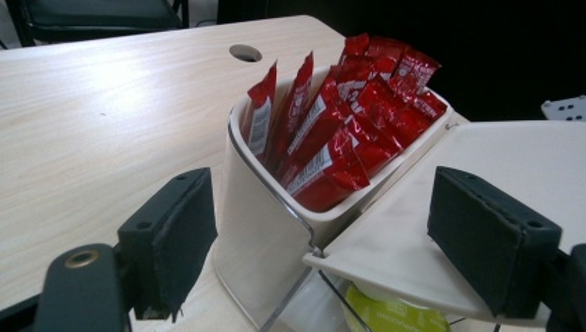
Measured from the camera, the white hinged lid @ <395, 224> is 12.4 cm away.
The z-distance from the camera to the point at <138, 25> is 86.1 cm.
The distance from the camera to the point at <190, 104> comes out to 33.6 cm.
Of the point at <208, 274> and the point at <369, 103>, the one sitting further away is the point at <208, 274>.
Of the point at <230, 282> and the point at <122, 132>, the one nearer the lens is the point at <230, 282>.
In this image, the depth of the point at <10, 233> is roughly 20.2 cm.
